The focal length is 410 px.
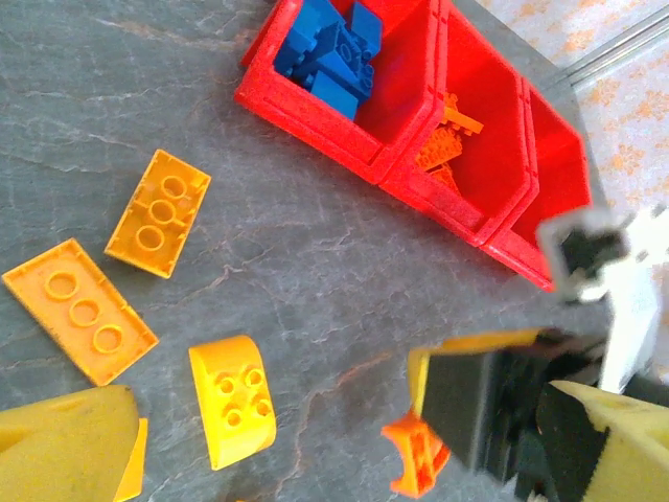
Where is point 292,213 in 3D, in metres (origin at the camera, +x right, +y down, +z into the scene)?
(-0.026, -0.027, 0.288)

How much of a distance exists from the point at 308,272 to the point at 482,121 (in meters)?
0.258

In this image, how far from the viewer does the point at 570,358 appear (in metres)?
0.180

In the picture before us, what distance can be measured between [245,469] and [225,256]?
11.9 cm

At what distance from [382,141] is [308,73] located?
7.4cm

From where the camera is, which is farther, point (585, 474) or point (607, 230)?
point (607, 230)

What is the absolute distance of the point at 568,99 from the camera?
730 mm

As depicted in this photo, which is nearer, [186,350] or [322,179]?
[186,350]

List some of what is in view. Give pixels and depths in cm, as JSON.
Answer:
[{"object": "containers", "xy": [314, 131], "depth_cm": 27.6}]

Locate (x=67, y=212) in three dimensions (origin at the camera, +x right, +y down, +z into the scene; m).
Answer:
(-0.131, -0.020, 0.205)

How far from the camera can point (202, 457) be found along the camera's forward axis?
20.9cm

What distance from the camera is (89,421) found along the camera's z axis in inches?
3.13

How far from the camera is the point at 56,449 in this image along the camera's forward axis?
0.233ft

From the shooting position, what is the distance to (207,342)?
226 millimetres

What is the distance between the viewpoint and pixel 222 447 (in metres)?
0.199

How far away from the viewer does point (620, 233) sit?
16.2 centimetres

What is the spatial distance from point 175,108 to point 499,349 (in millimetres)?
231
